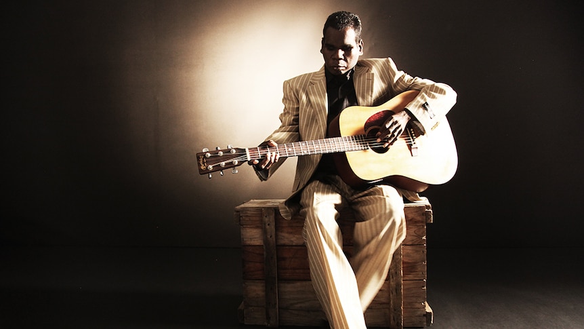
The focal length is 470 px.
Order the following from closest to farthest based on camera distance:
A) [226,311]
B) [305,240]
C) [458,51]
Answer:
[305,240] < [226,311] < [458,51]

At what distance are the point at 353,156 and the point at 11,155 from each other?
3.31 m

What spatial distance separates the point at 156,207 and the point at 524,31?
3.20m

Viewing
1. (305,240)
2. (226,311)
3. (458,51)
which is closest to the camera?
(305,240)

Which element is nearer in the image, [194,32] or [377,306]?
[377,306]

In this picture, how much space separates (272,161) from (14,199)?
10.1 feet

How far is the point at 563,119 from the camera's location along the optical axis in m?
3.57

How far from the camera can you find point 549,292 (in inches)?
109

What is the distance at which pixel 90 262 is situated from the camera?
3.63 metres

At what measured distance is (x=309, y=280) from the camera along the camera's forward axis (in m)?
2.46

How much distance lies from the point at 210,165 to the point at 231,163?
3.6 inches

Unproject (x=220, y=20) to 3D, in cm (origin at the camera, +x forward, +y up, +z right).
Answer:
(381, 115, -57)

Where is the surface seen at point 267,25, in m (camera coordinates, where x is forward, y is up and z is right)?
(3.75, 1.10, -0.19)

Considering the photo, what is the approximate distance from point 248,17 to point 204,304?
7.33ft

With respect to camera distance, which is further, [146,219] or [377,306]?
[146,219]

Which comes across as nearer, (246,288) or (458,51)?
(246,288)

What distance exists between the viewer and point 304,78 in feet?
8.61

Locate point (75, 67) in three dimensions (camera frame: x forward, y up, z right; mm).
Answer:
(3965, 811, -1811)

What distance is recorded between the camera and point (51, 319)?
256cm

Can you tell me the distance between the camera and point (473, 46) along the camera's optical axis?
141 inches

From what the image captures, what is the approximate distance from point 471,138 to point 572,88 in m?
0.81

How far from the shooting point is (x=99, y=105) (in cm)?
397

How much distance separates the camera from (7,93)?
4.08 meters
